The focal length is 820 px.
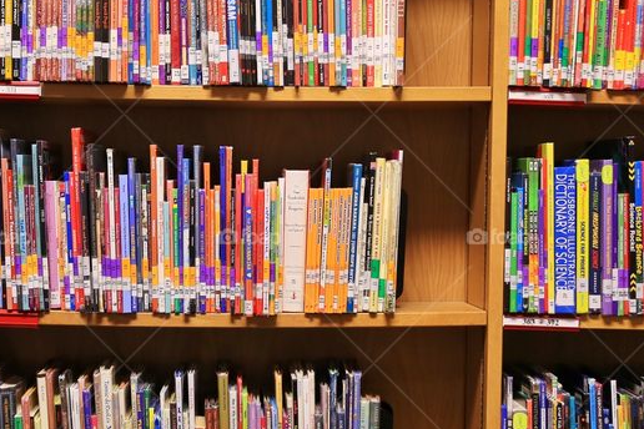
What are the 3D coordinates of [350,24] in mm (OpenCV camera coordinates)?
(54, -391, 1736)

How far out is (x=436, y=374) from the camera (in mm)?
2037

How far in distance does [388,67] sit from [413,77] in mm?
292

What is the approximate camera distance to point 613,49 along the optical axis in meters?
1.81

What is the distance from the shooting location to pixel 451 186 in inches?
79.9

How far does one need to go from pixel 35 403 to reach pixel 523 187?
113 centimetres

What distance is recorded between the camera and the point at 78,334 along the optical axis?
191 centimetres

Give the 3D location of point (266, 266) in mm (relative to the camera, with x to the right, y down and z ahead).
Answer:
(-116, 108, 1696)

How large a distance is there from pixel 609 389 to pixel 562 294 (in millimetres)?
243

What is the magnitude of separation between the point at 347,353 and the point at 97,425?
0.64m

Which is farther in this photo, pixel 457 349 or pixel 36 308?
pixel 457 349

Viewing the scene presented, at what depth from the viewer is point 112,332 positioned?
192cm

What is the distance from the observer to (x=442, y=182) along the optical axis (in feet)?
6.65

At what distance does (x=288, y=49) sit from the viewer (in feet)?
5.62

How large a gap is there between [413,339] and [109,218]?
0.82 metres

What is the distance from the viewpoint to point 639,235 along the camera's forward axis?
1797 millimetres

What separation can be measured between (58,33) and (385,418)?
106 cm

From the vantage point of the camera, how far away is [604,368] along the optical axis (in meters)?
2.07

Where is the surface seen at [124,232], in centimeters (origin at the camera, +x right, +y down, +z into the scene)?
(-41, 4, 166)

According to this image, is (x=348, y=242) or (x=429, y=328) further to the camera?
(x=429, y=328)

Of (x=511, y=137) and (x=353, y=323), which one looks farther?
(x=511, y=137)
